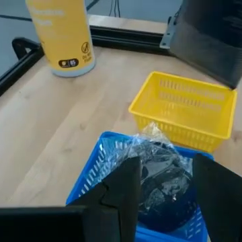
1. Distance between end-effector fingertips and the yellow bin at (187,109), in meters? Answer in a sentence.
The distance from the fingertips to the yellow bin at (187,109) is 0.302 meters.
